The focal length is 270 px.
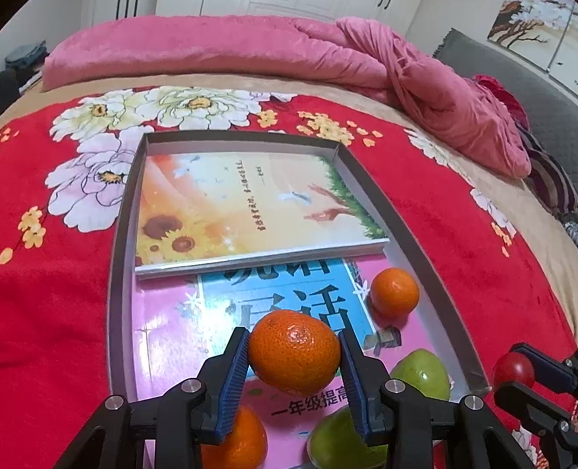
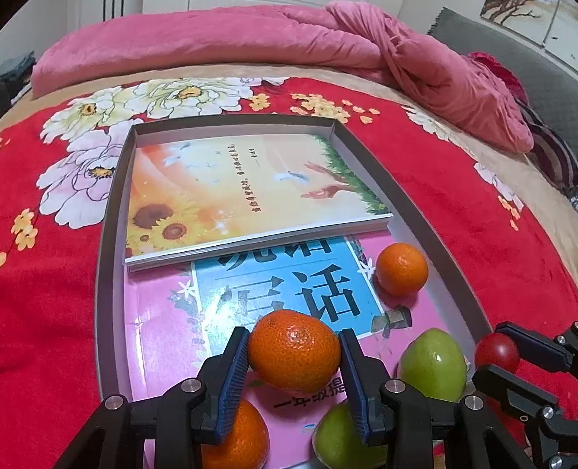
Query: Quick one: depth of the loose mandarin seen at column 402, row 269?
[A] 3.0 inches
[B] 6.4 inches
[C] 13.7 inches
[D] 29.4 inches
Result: B
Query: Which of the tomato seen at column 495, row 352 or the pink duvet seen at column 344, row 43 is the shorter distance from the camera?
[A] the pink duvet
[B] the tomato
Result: B
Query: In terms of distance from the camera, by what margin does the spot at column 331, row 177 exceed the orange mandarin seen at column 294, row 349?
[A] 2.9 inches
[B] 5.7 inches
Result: B
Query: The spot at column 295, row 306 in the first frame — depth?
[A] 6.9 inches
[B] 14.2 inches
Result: A
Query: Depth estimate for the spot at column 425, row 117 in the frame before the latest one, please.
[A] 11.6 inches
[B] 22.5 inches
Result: B
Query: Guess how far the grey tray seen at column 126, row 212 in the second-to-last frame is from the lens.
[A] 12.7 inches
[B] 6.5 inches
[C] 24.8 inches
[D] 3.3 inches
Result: B
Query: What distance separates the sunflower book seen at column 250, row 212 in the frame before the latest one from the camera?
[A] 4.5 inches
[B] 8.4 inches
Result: B
